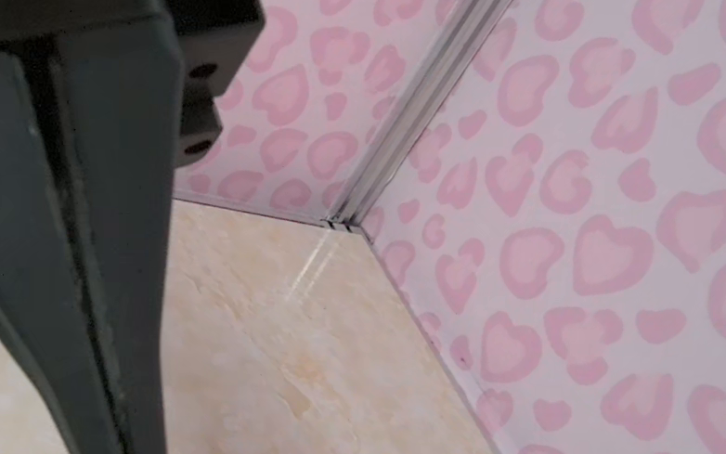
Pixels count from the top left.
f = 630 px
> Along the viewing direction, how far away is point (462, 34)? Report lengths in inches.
32.7
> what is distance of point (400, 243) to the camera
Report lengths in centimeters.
87.6
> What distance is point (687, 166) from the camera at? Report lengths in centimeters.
65.3
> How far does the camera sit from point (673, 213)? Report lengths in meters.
0.651
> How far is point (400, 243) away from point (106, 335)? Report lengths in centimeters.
78.9
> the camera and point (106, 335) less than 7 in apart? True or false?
true
